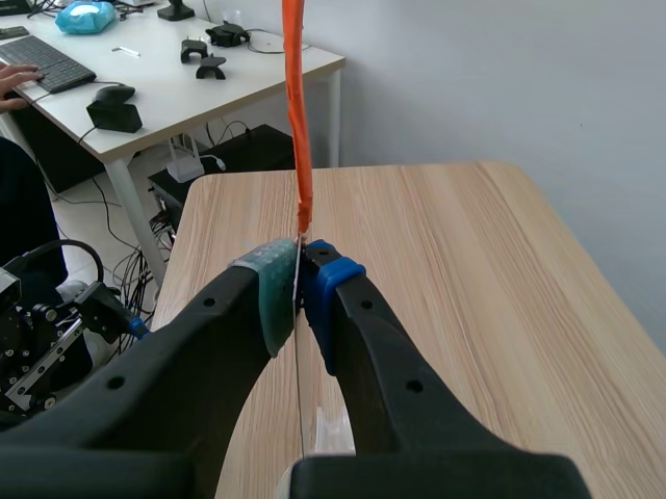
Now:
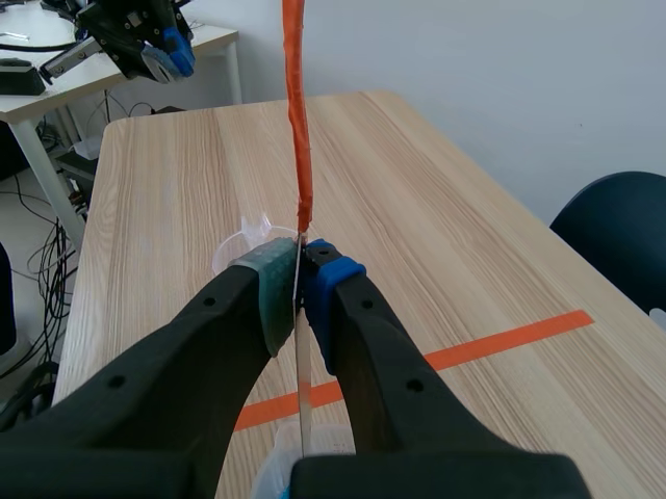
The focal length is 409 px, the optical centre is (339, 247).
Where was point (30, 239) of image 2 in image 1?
[122, 237]
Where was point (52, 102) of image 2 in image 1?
[146, 141]
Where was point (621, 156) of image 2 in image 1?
out of view
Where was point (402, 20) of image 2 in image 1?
[541, 71]
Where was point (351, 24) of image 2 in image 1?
[476, 67]
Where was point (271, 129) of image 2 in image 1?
[368, 210]
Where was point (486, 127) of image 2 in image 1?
[629, 210]
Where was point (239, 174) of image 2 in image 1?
hidden
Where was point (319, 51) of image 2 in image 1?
[433, 91]
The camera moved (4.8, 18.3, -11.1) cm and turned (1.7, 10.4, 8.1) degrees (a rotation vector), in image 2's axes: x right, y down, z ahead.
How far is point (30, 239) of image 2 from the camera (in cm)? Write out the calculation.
Same point in image 1: (122, 237)
Lens distortion: small
Corrected for the turn = (122, 237) rotated by (-1.7, -10.4, -8.1) degrees = (17, 289)
Disparity in y = 289 - 239 = 50 px
Pixels from centre = 289 - 247 = 42 px
Depth = (focal length * move down - pixels from centre * move ahead) / disparity = (409 * 18.3 - 42 * (-11.1)) / 50 = (7484.7 - (-466.2)) / 50 = 7950.9 / 50 = 159.0 cm
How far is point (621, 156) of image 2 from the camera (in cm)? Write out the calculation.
Same point in image 1: out of view, so can't triangulate
Depth by eye ~ 88.9 cm
